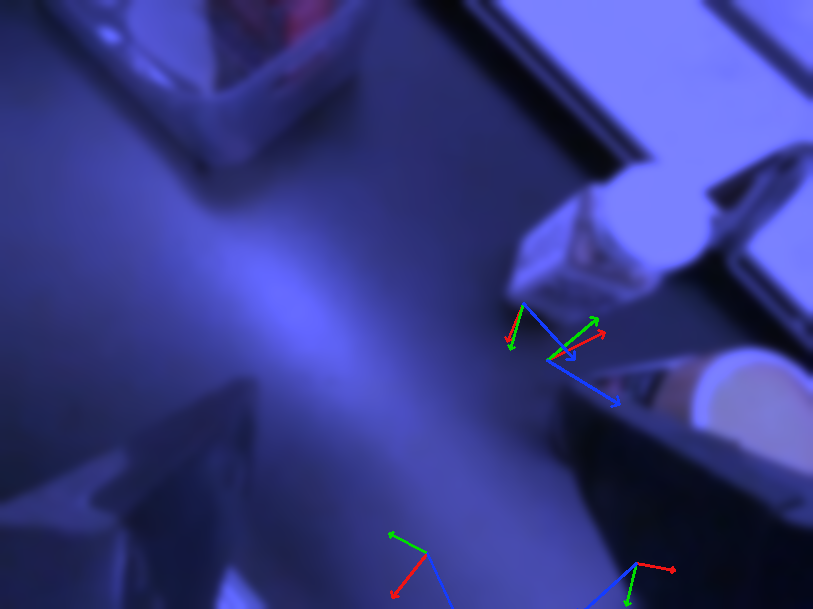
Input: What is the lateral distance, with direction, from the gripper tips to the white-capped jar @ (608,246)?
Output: 91 mm to the right
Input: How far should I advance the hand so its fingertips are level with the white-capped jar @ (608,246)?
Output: 122 mm
